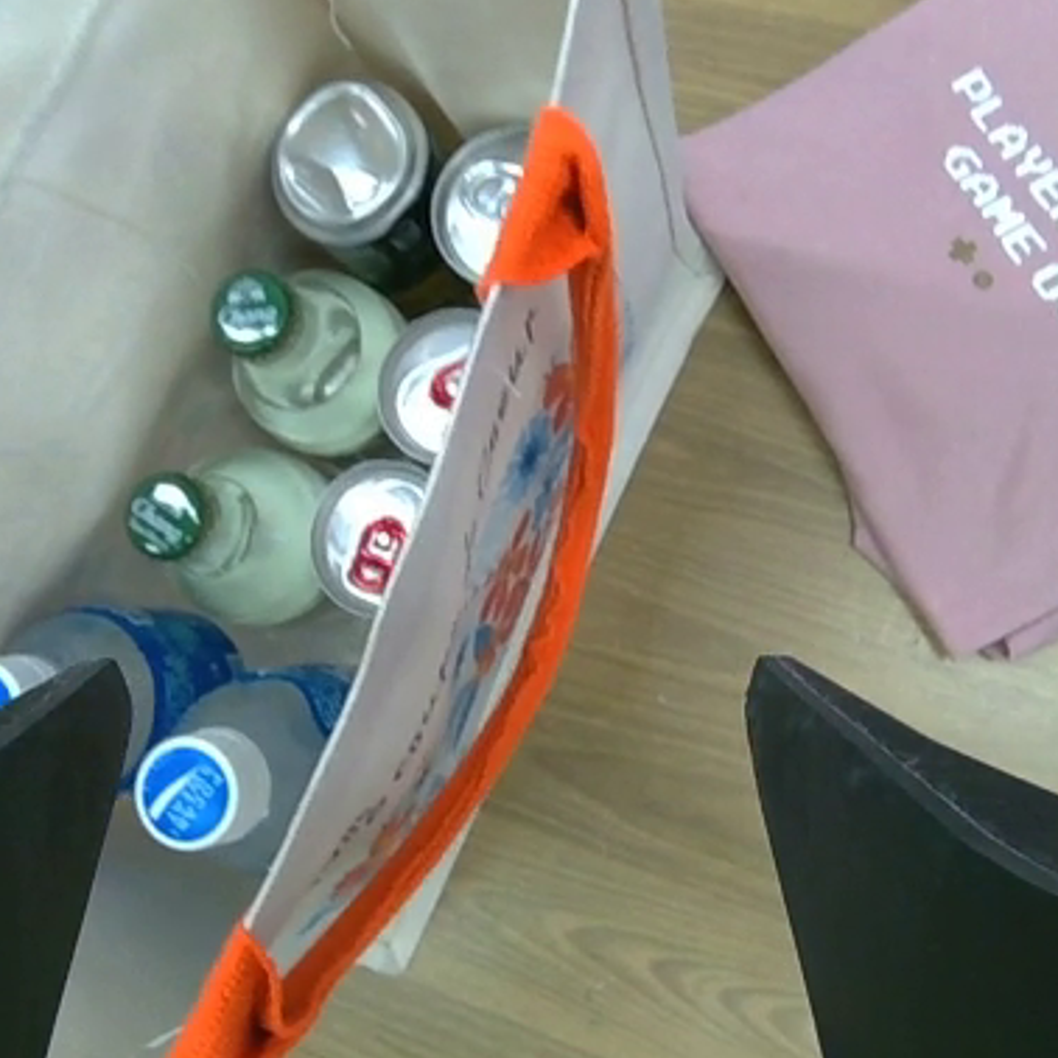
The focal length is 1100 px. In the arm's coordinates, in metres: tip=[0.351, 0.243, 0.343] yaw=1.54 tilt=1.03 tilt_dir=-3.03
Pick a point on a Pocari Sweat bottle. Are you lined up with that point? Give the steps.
Pocari Sweat bottle: at (216, 790)
Spot straight below the gripper: (634, 687)
Offset right in the image ≈ -0.090 m
Offset up in the image ≈ -0.026 m
Image right, in the arm's axes = (cos(yaw), sin(yaw)) = (cos(1.54), sin(1.54)) = (0.031, 1.000)
Image up, in the arm's axes = (-sin(yaw), cos(yaw)) = (-1.000, 0.031)
Move = offset right × image right + offset up × image up = -0.090 × (0.031, 1.000) + (-0.026) × (-1.000, 0.031) = (0.023, -0.091) m
Goal = tip + move = (0.351, 0.243) + (0.023, -0.091) = (0.374, 0.152) m
Distance to move = √(0.023² + (-0.091)²) = 0.094 m
Lined up (within 0.02 m)? 0.094 ≥ 0.02, so no
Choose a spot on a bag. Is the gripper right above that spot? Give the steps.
Bag: at (15, 356)
Spot straight below the gripper: (634, 687)
Offset right in the image ≈ -0.155 m
Offset up in the image ≈ 0.094 m
Image right, in the arm's axes = (cos(yaw), sin(yaw)) = (cos(1.54), sin(1.54)) = (0.031, 1.000)
Image up, in the arm's axes = (-sin(yaw), cos(yaw)) = (-1.000, 0.031)
Move = offset right × image right + offset up × image up = -0.155 × (0.031, 1.000) + 0.094 × (-1.000, 0.031) = (-0.099, -0.152) m
Goal = tip + move = (0.351, 0.243) + (-0.099, -0.152) = (0.252, 0.091) m
Distance to move = √((-0.099)² + (-0.152)²) = 0.181 m
Lined up (within 0.02 m)? 0.181 ≥ 0.02, so no
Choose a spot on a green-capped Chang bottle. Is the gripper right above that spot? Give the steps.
Green-capped Chang bottle: at (228, 524)
Spot straight below the gripper: (634, 687)
Offset right in the image ≈ -0.114 m
Offset up in the image ≈ 0.052 m
Image right, in the arm's axes = (cos(yaw), sin(yaw)) = (cos(1.54), sin(1.54)) = (0.031, 1.000)
Image up, in the arm's axes = (-sin(yaw), cos(yaw)) = (-1.000, 0.031)
Move = offset right × image right + offset up × image up = -0.114 × (0.031, 1.000) + 0.052 × (-1.000, 0.031) = (-0.056, -0.112) m
Goal = tip + move = (0.351, 0.243) + (-0.056, -0.112) = (0.295, 0.131) m
Distance to move = √((-0.056)² + (-0.112)²) = 0.125 m
Lined up (within 0.02 m)? 0.125 ≥ 0.02, so no
